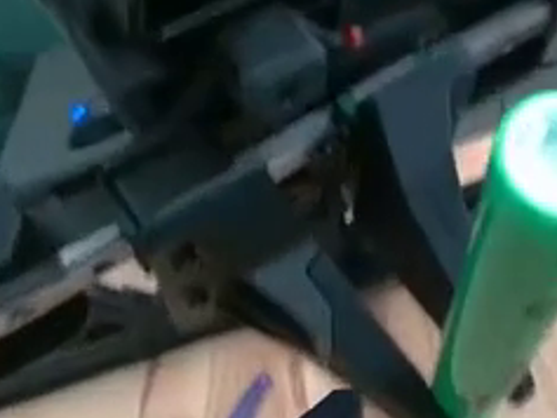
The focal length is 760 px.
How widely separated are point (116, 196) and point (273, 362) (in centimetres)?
43.0

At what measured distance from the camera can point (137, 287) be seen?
2.039 ft

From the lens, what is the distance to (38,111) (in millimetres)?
1140

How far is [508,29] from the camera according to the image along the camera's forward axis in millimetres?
203

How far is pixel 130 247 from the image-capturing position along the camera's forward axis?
0.173 meters

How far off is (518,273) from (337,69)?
9.9 centimetres

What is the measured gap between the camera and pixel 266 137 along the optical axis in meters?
0.182

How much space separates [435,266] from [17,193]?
0.287 ft

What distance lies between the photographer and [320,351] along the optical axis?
161 mm

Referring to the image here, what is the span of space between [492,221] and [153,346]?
576mm

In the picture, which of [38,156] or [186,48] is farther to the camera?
[38,156]

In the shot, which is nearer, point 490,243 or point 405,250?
point 490,243

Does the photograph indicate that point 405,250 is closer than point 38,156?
Yes

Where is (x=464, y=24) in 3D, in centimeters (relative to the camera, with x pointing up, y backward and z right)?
(4.8, -19.8, 4.9)

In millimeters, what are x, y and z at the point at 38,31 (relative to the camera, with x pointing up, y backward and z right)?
(532, -2531, -713)

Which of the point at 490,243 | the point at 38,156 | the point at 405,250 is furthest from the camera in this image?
the point at 38,156

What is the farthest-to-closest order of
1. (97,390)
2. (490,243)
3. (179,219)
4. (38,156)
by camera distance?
(38,156)
(97,390)
(179,219)
(490,243)

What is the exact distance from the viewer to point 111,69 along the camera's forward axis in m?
0.173

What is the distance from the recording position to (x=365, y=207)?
19.4cm

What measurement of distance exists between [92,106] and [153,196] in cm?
88.1

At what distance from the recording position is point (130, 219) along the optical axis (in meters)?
0.167

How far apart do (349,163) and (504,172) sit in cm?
11.3

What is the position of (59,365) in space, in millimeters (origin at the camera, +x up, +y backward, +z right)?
(-130, -651, -177)
